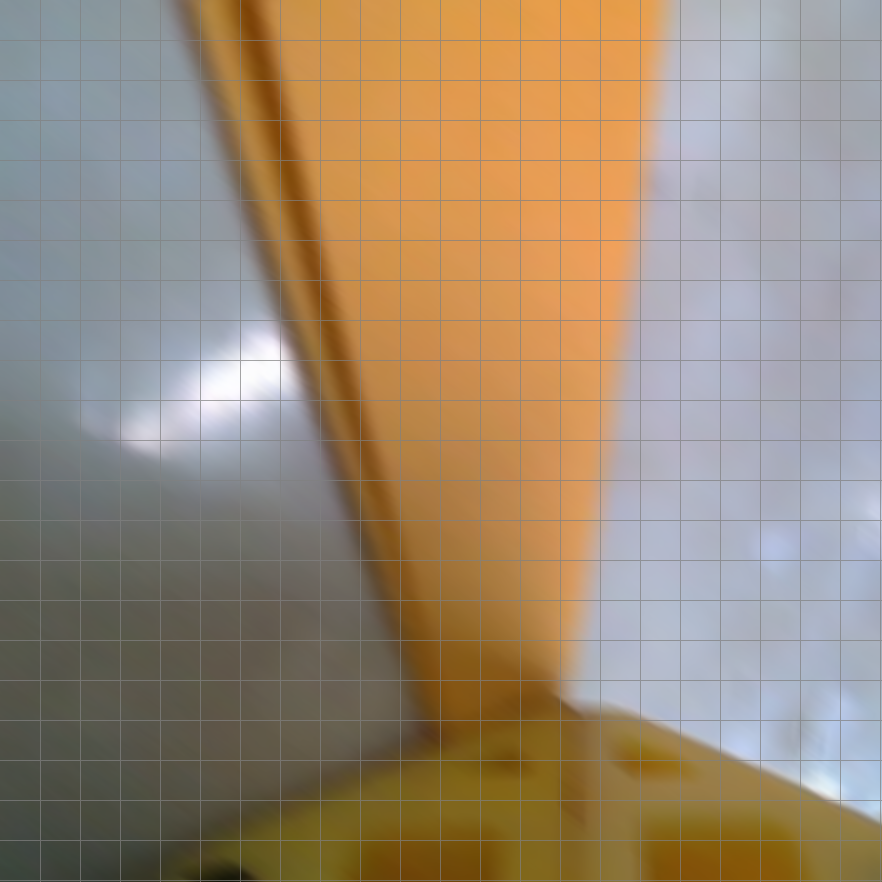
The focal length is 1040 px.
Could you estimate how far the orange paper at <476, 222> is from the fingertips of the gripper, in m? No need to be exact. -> 0.05 m
